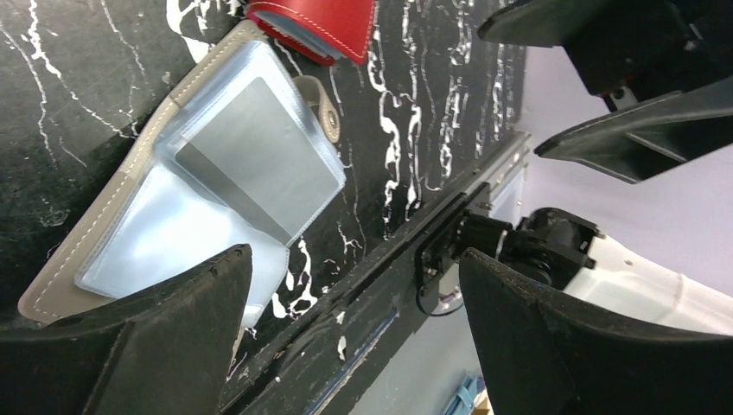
Q: In this picture, how far from the camera is the surface at (411, 120)? Roughly is fine.
A: 13 inches
Q: Is the surface at (564, 196) nearer to the point the photo was taken from than the red leather-like wallet at (316, 26)? Reply YES or NO.
A: NO
Q: I'm trying to figure out how much farther back the surface at (374, 244) is than the surface at (515, 33). Any idea? Roughly is fine.
A: 6 inches
Q: Work out which of the surface at (207, 330) and the surface at (418, 102) is closer to the camera.
A: the surface at (207, 330)
Q: Tell me if the surface at (288, 208) is beyond 10 inches from the camera. Reply YES or NO.
A: NO
Q: Roughly how far is the red leather-like wallet at (316, 26) from the surface at (515, 33) in the actual scene? Roughly is fine.
A: 4 inches
